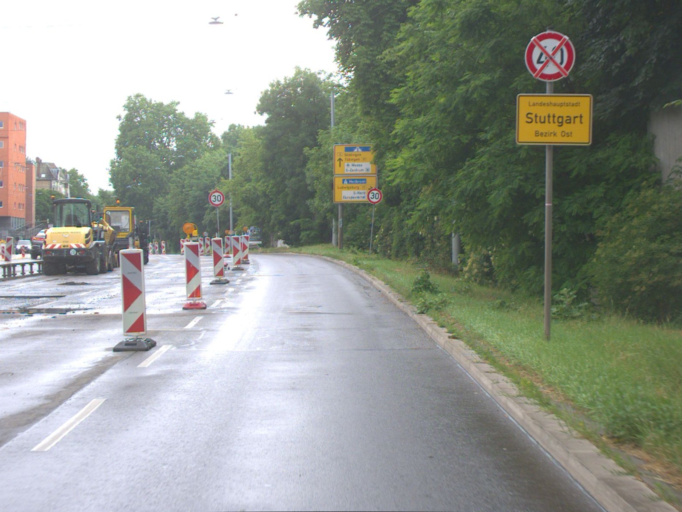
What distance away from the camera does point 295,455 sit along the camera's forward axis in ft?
32.4

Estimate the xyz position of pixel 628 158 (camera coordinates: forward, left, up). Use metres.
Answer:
(27.62, -5.42, 1.83)

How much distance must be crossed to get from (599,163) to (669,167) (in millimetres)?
1465

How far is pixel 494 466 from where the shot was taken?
9.47 m

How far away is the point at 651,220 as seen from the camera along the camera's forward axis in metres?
25.2

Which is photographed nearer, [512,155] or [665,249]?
[665,249]

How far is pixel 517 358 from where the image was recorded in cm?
1567

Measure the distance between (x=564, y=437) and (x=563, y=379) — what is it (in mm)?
2930

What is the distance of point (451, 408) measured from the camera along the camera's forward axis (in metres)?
12.4

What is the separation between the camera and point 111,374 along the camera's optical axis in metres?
15.3

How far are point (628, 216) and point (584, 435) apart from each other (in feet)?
57.3

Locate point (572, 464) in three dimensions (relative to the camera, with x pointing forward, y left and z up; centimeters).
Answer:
(946, -150, -134)

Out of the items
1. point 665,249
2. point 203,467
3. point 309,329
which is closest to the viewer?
point 203,467

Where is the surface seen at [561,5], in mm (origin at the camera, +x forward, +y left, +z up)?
(28277, -4258, 4815)

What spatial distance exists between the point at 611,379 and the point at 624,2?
13.5 metres

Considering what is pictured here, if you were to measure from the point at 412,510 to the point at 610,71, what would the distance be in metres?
21.3

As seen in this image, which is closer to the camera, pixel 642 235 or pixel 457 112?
pixel 642 235

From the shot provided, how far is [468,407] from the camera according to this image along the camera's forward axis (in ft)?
41.4

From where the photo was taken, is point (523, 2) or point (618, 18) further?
point (523, 2)

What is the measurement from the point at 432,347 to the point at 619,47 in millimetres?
11071

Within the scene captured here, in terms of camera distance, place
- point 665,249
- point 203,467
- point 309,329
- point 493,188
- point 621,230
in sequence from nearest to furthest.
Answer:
point 203,467, point 309,329, point 665,249, point 621,230, point 493,188

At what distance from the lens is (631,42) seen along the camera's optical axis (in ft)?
88.7

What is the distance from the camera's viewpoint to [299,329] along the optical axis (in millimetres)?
21246
